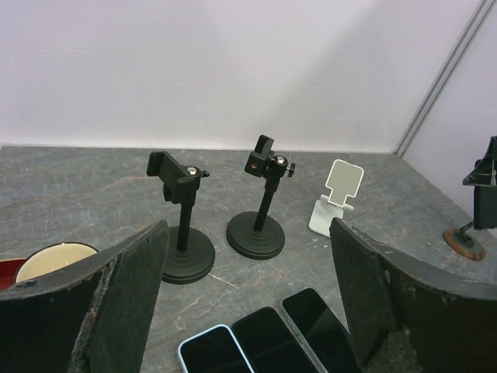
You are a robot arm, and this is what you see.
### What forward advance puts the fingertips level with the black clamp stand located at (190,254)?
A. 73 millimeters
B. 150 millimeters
B

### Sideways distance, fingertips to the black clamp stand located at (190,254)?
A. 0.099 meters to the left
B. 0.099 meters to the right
A

